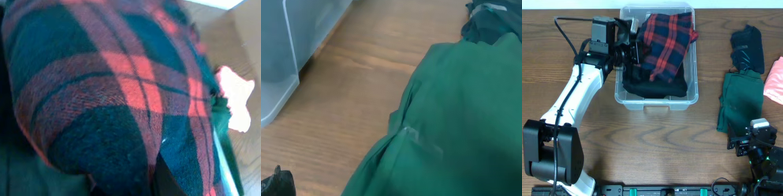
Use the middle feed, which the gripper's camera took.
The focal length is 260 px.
- how far left or right do the fingers have to go to be in line with the green garment seen at [469, 132]
(in mm) No need to be exact.
- right by 43 millimeters
- how far forward along the gripper's axis is the green garment seen at [469, 132] relative to the finger tips
(in mm) No need to be exact.
- about 119 millimeters
